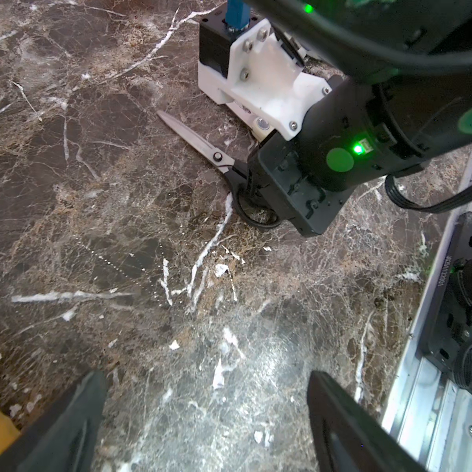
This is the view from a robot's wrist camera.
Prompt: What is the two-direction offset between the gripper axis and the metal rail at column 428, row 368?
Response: To line the gripper up with the metal rail at column 428, row 368 in its own frame, it should move 21.4 centimeters right and 13.4 centimeters down.

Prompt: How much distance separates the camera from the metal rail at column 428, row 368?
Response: I'd say 25.3 centimeters.

